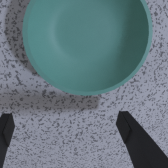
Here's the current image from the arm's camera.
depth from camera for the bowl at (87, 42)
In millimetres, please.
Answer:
Roughly 101 millimetres
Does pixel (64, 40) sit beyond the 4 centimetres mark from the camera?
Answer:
Yep
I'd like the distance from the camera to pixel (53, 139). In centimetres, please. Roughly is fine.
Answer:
Roughly 14 centimetres
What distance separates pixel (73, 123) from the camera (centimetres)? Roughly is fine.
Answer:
Roughly 14 centimetres
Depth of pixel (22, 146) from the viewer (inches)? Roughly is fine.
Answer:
Roughly 6 inches
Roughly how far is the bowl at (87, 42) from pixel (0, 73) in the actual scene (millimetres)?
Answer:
Roughly 70 millimetres
